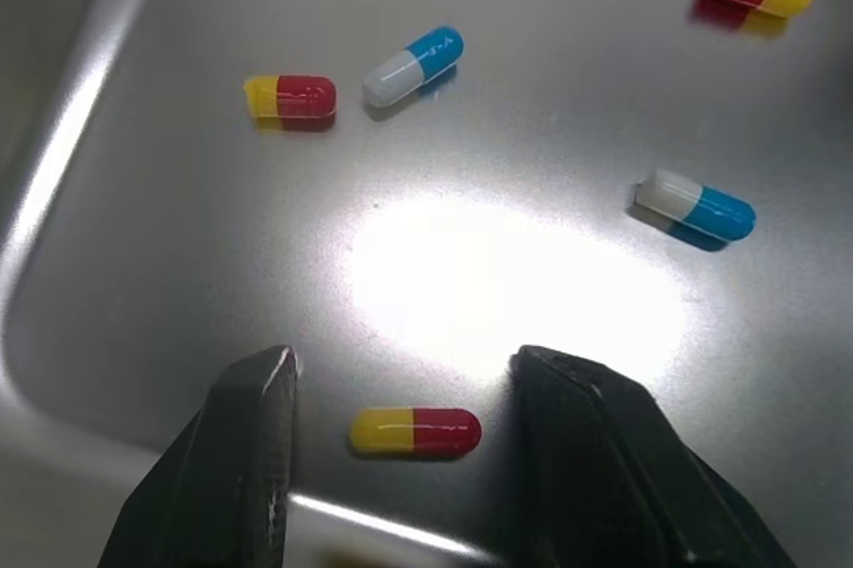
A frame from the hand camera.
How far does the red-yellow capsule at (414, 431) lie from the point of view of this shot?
~9.8 centimeters.
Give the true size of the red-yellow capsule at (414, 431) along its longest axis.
~2.1 centimeters.
